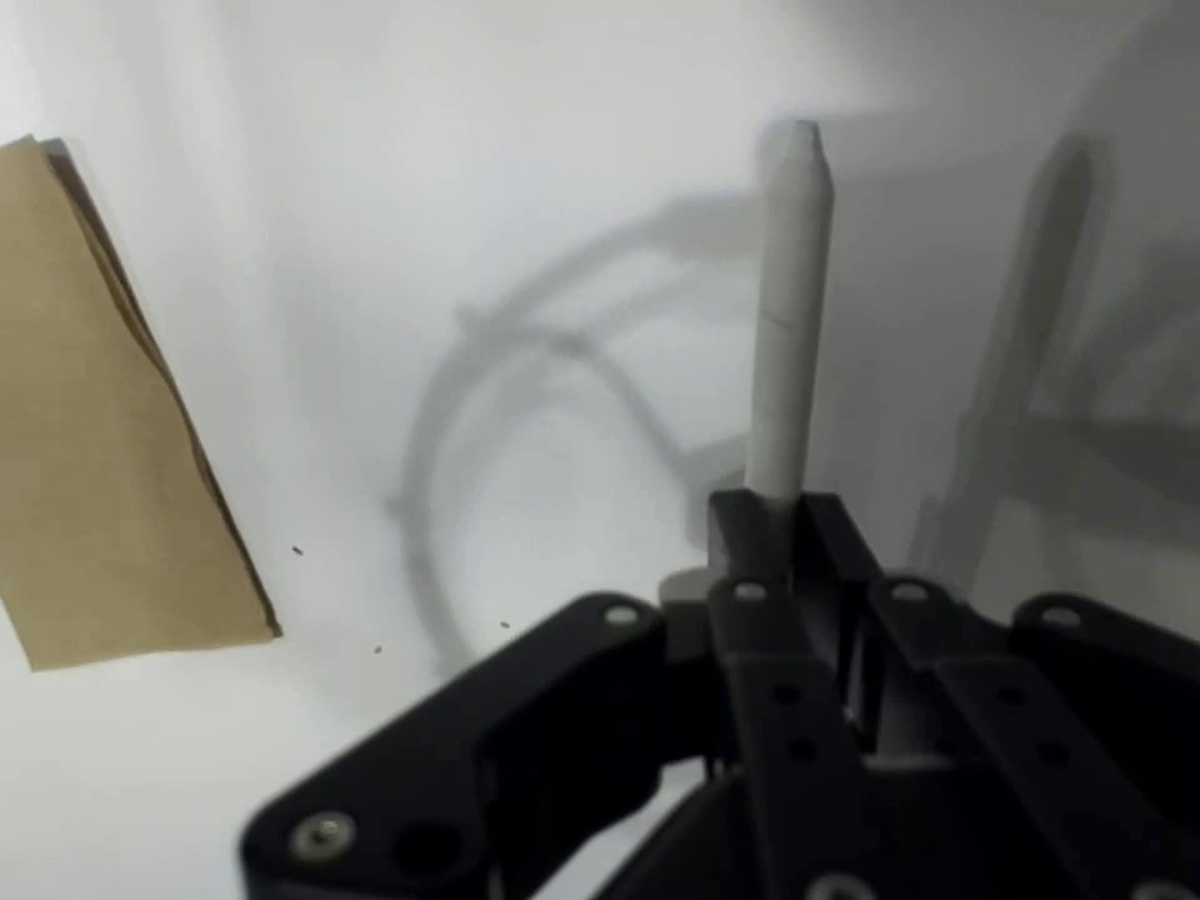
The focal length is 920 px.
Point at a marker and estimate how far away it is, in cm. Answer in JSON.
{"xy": [793, 300], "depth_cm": 15.0}
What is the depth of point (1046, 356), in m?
0.220
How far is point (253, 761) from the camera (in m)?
0.327
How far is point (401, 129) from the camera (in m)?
0.226
